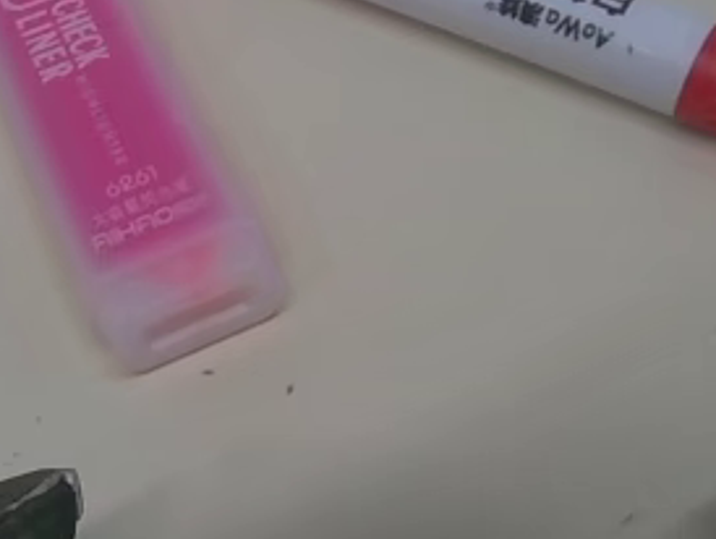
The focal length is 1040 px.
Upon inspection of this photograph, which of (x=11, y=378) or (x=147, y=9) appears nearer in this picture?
(x=11, y=378)

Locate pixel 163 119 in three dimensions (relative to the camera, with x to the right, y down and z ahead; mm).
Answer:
(-25, -19, 139)

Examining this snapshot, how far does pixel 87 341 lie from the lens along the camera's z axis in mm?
137

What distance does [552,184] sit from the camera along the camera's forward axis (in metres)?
0.148

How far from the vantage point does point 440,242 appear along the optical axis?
0.143m

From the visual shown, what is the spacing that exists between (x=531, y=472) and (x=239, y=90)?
74 mm

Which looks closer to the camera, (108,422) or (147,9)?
(108,422)

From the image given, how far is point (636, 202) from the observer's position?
0.478 ft

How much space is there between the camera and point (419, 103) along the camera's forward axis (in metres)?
0.157

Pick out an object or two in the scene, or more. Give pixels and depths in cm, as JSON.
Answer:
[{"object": "red marker", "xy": [529, 9], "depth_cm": 15.1}, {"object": "highlighter", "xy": [90, 176], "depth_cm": 13.5}]

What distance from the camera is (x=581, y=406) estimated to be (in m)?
0.129

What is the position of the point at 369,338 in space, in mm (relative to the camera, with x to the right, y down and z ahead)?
(1, 9, 135)

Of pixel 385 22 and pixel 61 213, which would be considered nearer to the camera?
pixel 61 213

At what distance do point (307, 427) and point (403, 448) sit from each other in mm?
12

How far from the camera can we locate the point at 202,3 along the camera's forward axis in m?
0.172

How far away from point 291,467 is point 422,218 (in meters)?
0.040

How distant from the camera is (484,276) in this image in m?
0.140
